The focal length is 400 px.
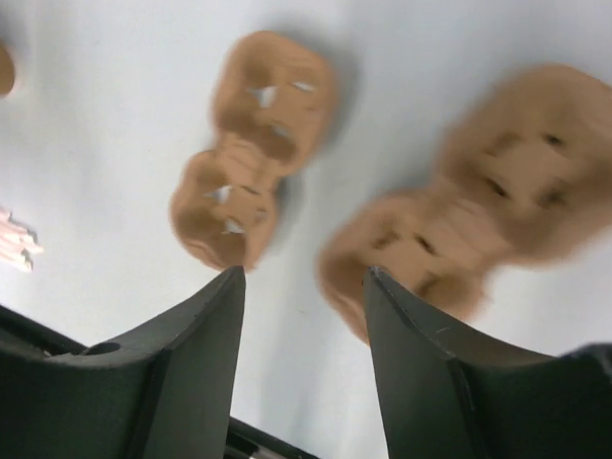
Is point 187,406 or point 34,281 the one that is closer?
point 187,406

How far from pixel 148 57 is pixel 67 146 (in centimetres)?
16.2

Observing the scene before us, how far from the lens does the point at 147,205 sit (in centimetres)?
44.6

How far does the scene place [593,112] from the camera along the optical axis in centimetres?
21.8

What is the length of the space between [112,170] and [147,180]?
51 mm

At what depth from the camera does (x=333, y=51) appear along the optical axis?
337mm

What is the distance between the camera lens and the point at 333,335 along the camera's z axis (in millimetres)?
394

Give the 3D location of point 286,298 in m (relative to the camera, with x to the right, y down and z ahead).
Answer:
(-0.020, 0.070, 0.405)

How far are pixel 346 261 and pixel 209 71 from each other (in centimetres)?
23.4

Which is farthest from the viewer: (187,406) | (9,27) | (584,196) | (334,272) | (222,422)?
(9,27)

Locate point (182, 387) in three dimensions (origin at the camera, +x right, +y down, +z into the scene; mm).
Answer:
(-24, 30, 75)

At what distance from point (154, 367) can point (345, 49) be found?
327 mm

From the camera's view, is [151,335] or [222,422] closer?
[151,335]

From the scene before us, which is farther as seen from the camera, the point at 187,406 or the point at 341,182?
the point at 341,182

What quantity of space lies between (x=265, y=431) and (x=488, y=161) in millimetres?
376

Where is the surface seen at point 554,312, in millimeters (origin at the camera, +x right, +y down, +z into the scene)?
(199, 67, 314)

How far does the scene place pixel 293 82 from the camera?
35.3cm

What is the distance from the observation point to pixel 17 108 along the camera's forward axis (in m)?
0.491

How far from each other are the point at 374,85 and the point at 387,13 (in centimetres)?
5.6

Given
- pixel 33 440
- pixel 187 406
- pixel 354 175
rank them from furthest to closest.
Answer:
pixel 354 175 > pixel 187 406 > pixel 33 440

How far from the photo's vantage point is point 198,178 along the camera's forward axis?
372 mm

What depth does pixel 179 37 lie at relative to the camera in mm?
388

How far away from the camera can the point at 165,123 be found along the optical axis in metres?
0.415
